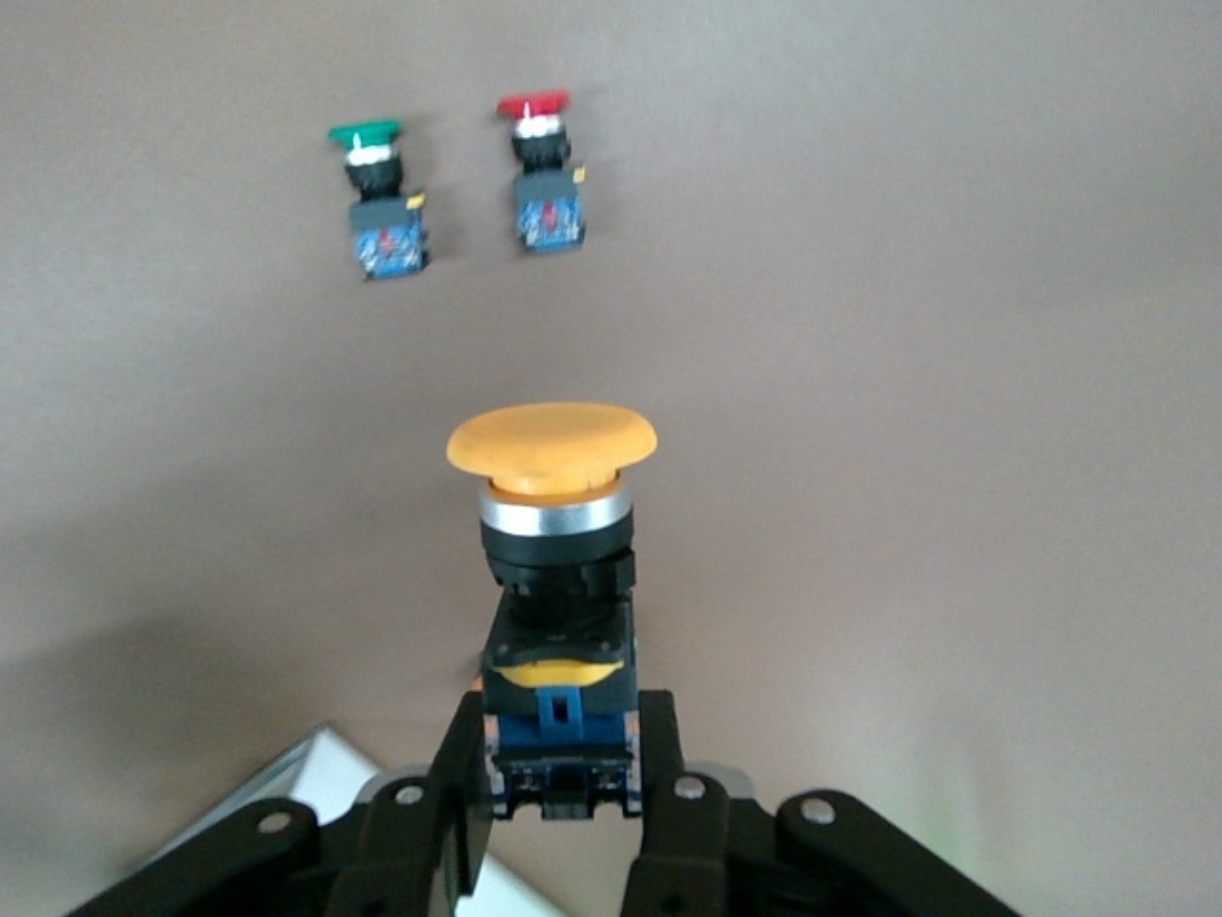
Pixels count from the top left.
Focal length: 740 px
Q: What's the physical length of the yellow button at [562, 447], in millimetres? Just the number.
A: 38
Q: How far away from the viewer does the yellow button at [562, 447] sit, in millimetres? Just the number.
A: 131
